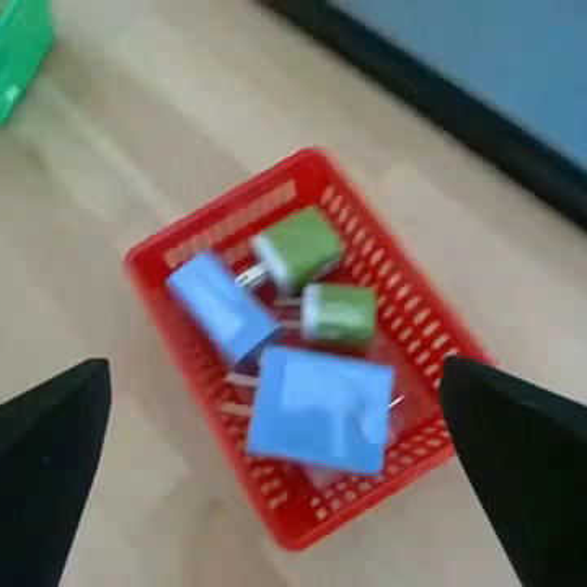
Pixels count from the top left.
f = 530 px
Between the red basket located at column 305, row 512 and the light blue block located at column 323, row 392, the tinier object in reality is the light blue block.
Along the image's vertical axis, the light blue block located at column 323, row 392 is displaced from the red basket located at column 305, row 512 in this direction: up.
